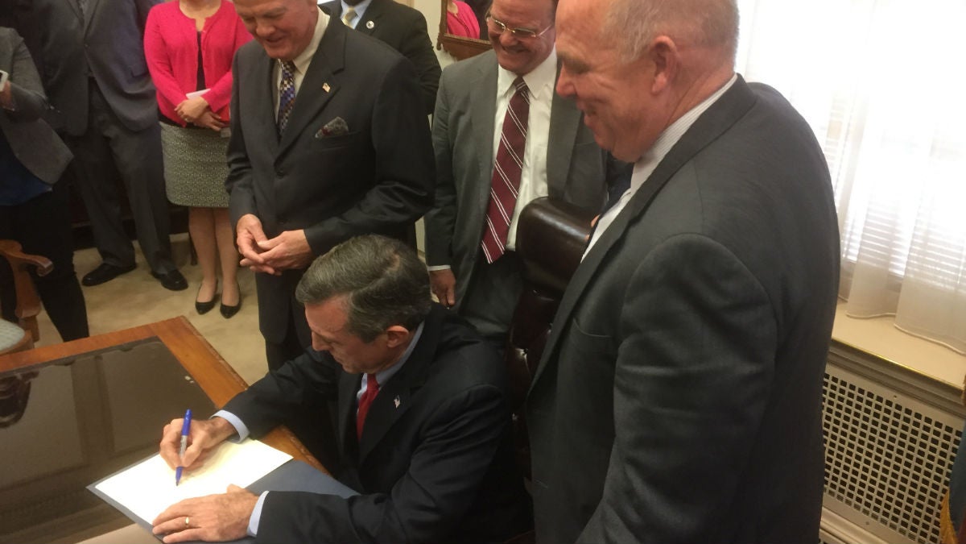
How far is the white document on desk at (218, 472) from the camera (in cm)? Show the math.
Edge pixels: (88, 488), (291, 456)
Real span ≈ 37.7 cm
Span in pixels = √((291 - 88)² + (488 - 456)²) = 206 px
Focal length ≈ 750 px
Distance from the camera = focal length × real span / span in pixels = 750 × 37.7 / 206 = 137.3 cm
